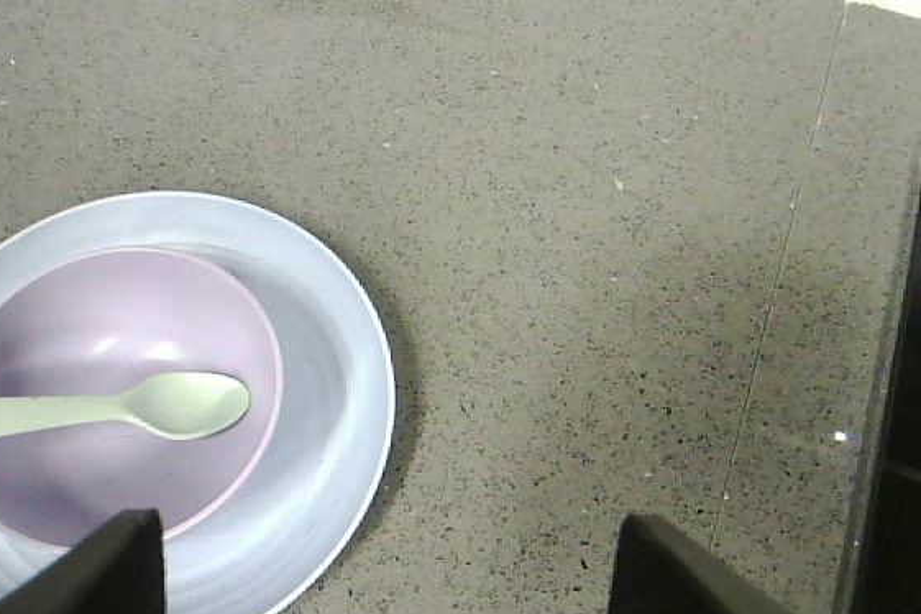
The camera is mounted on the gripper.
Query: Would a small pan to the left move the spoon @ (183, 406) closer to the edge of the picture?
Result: no
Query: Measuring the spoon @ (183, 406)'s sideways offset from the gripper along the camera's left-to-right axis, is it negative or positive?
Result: negative
